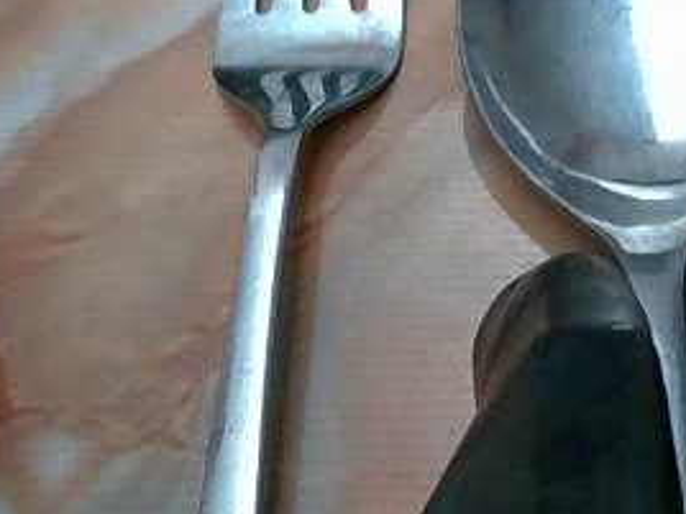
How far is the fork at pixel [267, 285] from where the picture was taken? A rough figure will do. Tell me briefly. Around 11 cm.
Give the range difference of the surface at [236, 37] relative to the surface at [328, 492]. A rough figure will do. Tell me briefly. By about 3 cm.
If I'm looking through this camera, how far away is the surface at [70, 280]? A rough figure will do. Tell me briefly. 12 cm.
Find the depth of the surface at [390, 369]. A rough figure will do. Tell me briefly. 11 cm, roughly.
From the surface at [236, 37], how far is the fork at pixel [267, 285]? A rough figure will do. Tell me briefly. Approximately 4 cm.
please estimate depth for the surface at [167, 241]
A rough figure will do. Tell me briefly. Estimated at 12 cm.
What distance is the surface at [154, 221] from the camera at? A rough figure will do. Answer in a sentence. I'd estimate 12 cm.
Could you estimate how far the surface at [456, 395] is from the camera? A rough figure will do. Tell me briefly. Around 10 cm.
